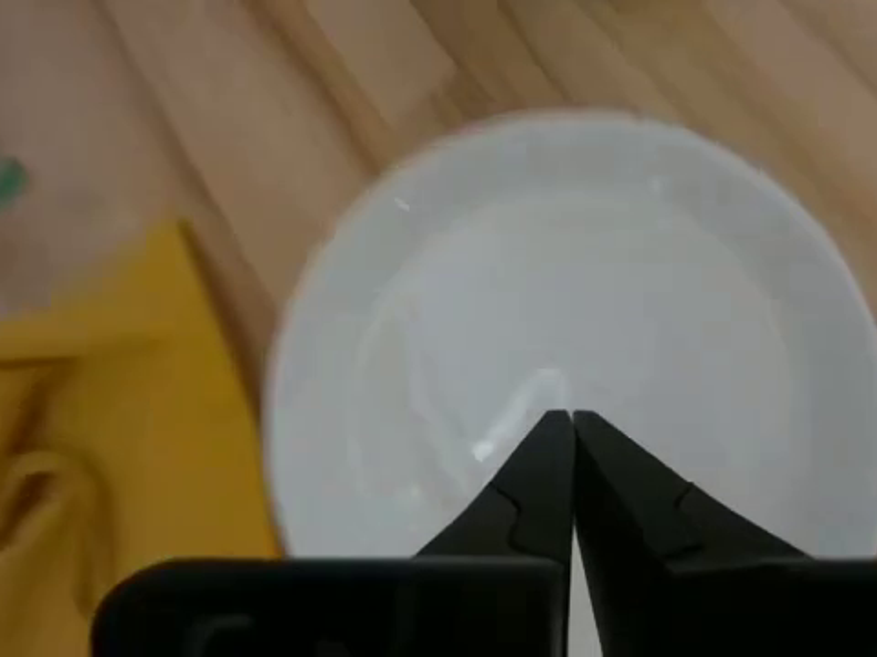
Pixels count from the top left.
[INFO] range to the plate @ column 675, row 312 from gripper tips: 13.6 cm
